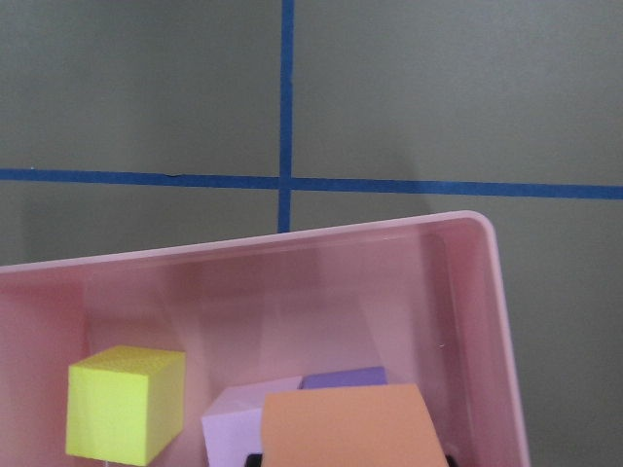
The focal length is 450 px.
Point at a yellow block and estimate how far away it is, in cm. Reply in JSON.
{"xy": [127, 389], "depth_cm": 31.7}
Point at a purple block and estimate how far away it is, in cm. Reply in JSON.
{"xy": [364, 377], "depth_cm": 33.3}
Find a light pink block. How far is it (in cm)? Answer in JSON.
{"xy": [232, 420], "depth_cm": 30.6}
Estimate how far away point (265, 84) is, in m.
0.365
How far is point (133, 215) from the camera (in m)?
0.379
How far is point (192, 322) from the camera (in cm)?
37.1
